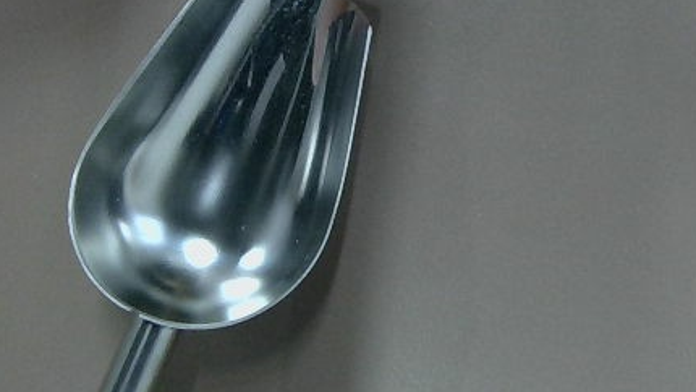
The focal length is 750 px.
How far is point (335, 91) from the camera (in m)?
0.307
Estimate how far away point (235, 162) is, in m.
0.296
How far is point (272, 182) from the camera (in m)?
0.299
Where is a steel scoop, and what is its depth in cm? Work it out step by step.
Location: (211, 175)
Edges: (75, 171), (263, 309)
Apparent size = sqrt((263 - 75)**2 + (309 - 171)**2) = 233 px
Actual size ~ 8.6 cm
Distance from the camera = focal length * actual size / apparent size = 750 * 8.6 / 233 = 27.7 cm
